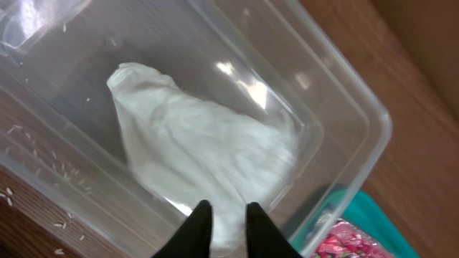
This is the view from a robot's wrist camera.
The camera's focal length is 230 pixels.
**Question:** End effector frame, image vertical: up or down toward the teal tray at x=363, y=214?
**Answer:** Down

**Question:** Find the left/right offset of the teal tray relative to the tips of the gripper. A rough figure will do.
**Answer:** Right 17 cm

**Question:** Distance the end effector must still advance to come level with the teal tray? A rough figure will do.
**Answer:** 14 cm

